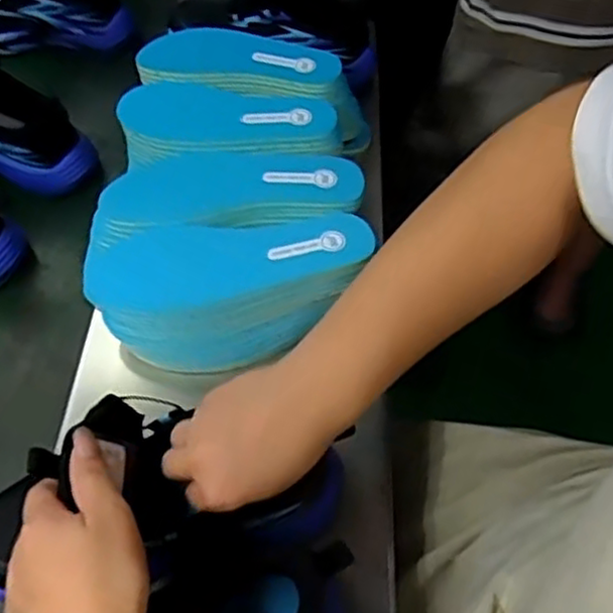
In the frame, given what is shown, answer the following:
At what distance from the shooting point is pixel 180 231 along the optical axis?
0.55 meters

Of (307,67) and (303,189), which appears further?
(307,67)

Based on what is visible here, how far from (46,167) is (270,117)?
0.703ft

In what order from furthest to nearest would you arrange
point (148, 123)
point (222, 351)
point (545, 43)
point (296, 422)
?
point (545, 43) > point (148, 123) > point (222, 351) > point (296, 422)

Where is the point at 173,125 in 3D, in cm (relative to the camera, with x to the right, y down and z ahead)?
(-11.5, -15.9, 59.8)

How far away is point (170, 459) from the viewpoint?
0.42 metres

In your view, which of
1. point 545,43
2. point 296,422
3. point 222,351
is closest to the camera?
point 296,422

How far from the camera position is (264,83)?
24.43 inches

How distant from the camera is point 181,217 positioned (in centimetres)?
55.4

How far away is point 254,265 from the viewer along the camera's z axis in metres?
0.53

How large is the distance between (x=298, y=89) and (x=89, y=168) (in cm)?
21.3

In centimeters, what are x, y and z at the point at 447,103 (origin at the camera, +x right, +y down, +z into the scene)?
(21.5, -31.1, 102.5)

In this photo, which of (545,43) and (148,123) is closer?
(148,123)

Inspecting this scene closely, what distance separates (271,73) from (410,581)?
16.86 inches

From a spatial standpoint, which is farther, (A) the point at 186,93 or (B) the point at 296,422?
(A) the point at 186,93

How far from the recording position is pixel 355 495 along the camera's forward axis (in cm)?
53.8

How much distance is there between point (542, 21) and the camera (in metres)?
0.79

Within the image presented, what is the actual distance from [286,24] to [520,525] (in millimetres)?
487

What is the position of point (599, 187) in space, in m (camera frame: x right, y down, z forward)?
(0.125, -0.051, 0.288)

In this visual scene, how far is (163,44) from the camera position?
0.64 meters

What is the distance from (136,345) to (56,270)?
0.15 meters

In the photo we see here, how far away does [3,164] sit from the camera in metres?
0.65

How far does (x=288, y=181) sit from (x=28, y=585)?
1.109 ft
